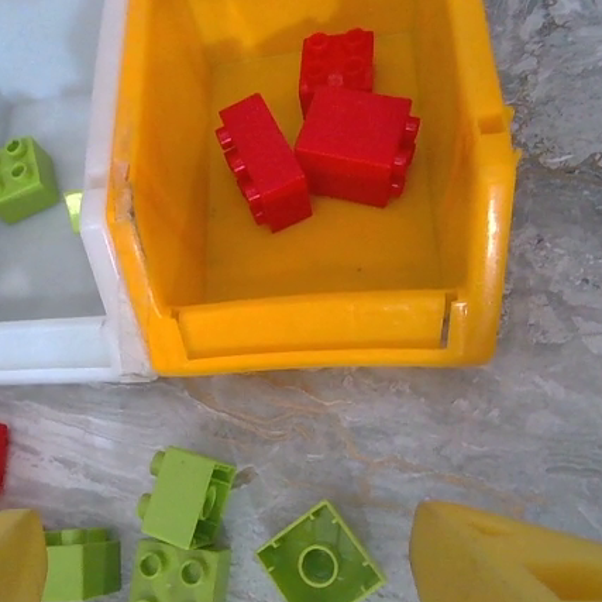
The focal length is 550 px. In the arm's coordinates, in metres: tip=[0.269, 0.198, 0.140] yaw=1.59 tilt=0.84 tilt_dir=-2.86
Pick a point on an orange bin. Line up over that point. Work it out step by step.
Orange bin: pixel (310, 324)
Spot straight below the gripper: (317, 531)
Gap right in the image ≈ 0.006 m
Gap up in the image ≈ 0.067 m
Image right, in the arm's axes = (cos(yaw), sin(yaw)) = (cos(1.59), sin(1.59)) = (-0.019, 1.000)
Image up, in the arm's axes = (-sin(yaw), cos(yaw)) = (-1.000, -0.019)
Move = gap right · image right + gap up · image up = 0.006 · (-0.019, 1.000) + 0.067 · (-1.000, -0.019) = (-0.067, 0.005) m
New position = tip + move = (0.269, 0.198) + (-0.067, 0.005) = (0.202, 0.203) m
Distance to move = √((-0.067)² + 0.005²) = 0.067 m
Lined up already (within 0.02 m)? 0.067 ≥ 0.02, so no
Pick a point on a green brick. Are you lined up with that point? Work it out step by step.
Green brick: pixel (19, 178)
Spot straight below the gripper: (317, 531)
Gap right in the image ≈ -0.129 m
Gap up in the image ≈ 0.164 m
Image right, in the arm's axes = (cos(yaw), sin(yaw)) = (cos(1.59), sin(1.59)) = (-0.019, 1.000)
Image up, in the arm's axes = (-sin(yaw), cos(yaw)) = (-1.000, -0.019)
Move = gap right · image right + gap up · image up = -0.129 · (-0.019, 1.000) + 0.164 · (-1.000, -0.019) = (-0.162, -0.132) m
New position = tip + move = (0.269, 0.198) + (-0.162, -0.132) = (0.107, 0.066) m
Distance to move = √((-0.162)² + (-0.132)²) = 0.209 m
Lined up (within 0.02 m)? 0.209 ≥ 0.02, so no
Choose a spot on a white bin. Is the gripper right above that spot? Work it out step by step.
White bin: pixel (2, 346)
Spot straight below the gripper: (317, 531)
Gap right in the image ≈ -0.117 m
Gap up in the image ≈ 0.073 m
Image right, in the arm's axes = (cos(yaw), sin(yaw)) = (cos(1.59), sin(1.59)) = (-0.019, 1.000)
Image up, in the arm's axes = (-sin(yaw), cos(yaw)) = (-1.000, -0.019)
Move = gap right · image right + gap up · image up = -0.117 · (-0.019, 1.000) + 0.073 · (-1.000, -0.019) = (-0.071, -0.118) m
New position = tip + move = (0.269, 0.198) + (-0.071, -0.118) = (0.198, 0.080) m
Distance to move = √((-0.071)² + (-0.118)²) = 0.138 m
Lined up (within 0.02 m)? 0.138 ≥ 0.02, so no
